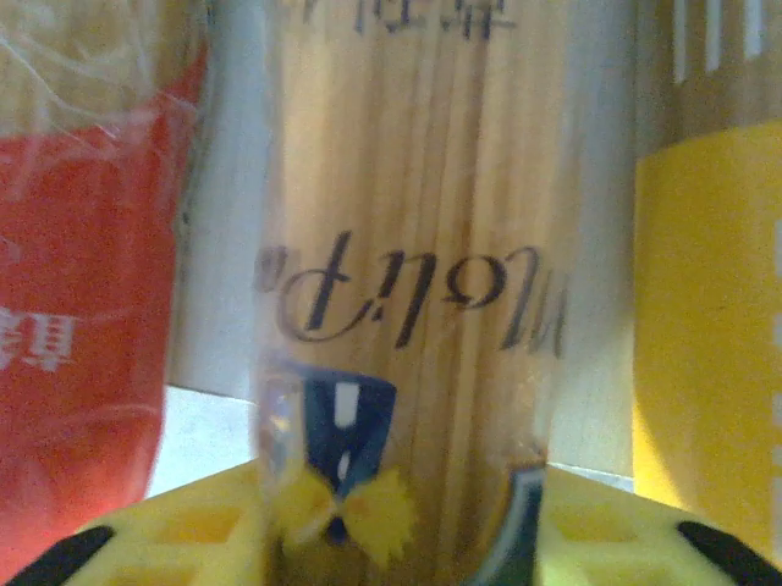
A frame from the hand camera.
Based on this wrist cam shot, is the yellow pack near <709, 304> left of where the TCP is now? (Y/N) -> N
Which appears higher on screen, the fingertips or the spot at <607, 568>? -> the fingertips
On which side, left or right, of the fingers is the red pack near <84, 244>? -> left
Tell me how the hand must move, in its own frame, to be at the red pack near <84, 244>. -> left 6.3 centimetres / up 3.9 centimetres / forward 2.4 centimetres
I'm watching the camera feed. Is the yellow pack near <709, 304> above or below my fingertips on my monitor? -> above
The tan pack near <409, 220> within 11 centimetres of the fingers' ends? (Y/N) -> Y
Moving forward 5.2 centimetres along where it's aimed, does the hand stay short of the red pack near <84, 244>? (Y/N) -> N
